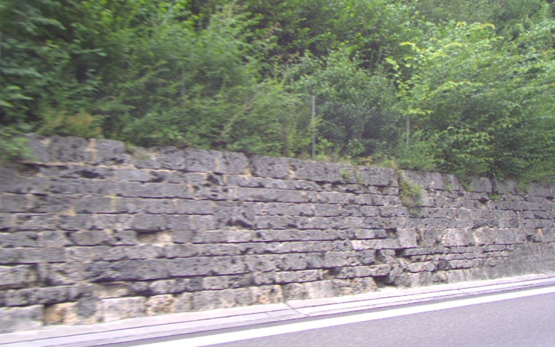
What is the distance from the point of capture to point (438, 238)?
954 centimetres

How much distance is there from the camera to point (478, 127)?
11742mm

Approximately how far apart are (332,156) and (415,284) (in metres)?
2.81

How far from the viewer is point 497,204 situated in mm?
11260

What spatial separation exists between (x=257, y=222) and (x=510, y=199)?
7.61 metres

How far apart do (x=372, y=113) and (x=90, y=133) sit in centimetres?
606

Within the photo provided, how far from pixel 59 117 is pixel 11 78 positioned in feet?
2.44

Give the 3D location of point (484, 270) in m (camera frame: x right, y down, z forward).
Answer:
(4.54, 2.07, 10.18)

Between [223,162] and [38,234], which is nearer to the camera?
[38,234]

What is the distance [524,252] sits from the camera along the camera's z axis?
11.3m

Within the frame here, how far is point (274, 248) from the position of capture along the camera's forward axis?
705 centimetres

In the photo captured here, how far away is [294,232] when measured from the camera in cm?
727

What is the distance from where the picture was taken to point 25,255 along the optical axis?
4896 mm

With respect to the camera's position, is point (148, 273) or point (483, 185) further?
point (483, 185)

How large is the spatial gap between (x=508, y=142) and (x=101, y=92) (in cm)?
1012

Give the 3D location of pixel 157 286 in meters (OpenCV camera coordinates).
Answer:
(-1.59, 1.44, 5.72)

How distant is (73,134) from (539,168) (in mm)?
12402

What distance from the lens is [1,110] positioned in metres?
5.33

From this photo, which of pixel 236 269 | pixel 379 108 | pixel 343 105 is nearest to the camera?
pixel 236 269

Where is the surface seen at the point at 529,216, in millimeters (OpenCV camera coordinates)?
(6395, 1079, 11967)

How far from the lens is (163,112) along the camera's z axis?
6595 mm

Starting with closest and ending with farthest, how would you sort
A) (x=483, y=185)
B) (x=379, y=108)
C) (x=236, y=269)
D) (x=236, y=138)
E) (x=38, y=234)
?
1. (x=38, y=234)
2. (x=236, y=269)
3. (x=236, y=138)
4. (x=379, y=108)
5. (x=483, y=185)

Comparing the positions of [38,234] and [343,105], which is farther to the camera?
[343,105]
